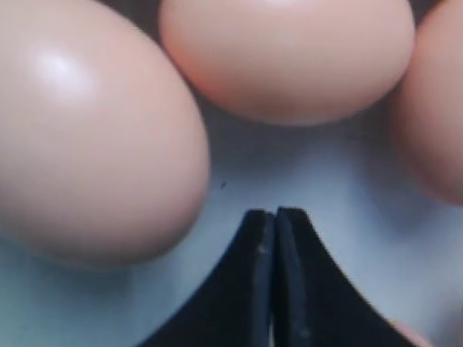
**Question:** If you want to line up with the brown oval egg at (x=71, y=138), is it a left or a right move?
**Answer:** Left

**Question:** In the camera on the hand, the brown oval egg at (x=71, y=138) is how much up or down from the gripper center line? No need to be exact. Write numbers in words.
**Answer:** Up by four centimetres

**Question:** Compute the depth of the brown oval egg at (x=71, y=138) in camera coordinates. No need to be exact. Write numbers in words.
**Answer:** Eight centimetres

